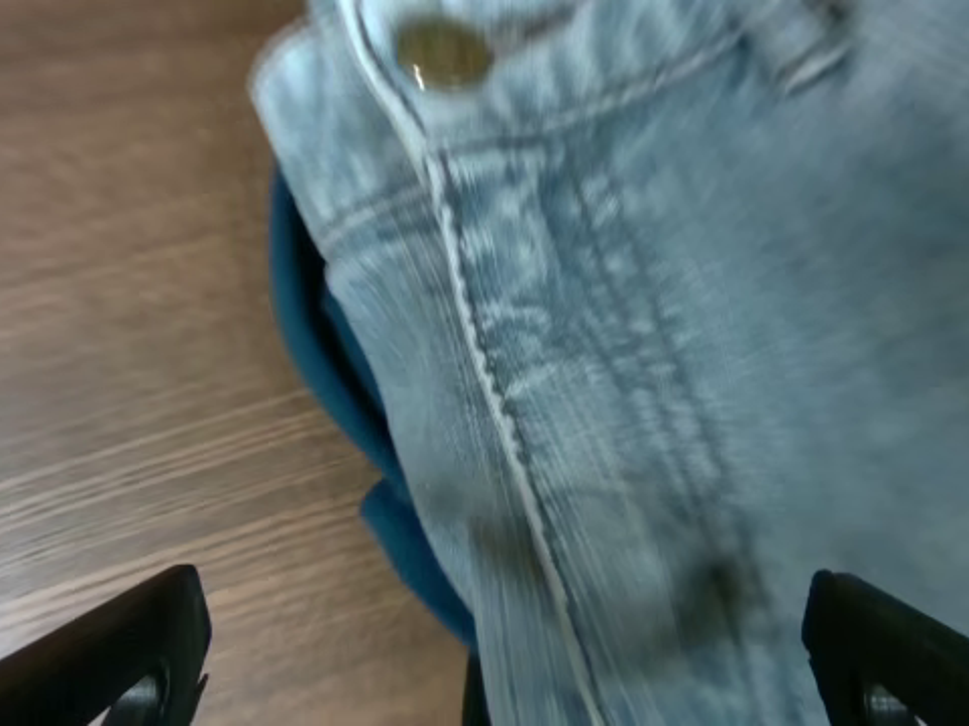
**Question:** Give the lateral move that would center the gripper on the dark blue cloth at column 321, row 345.
**Answer:** left 1.8 inches

**Question:** left or right to line up w/ the brass-coloured metal button?
**Answer:** left

**Question:** Point the gripper at the brass-coloured metal button: going by the camera picture, up or down?
**Answer:** up

**Question:** In the gripper frame, how far must I translate up or down so I'm aligned with the dark blue cloth?
**Answer:** up 0.5 inches

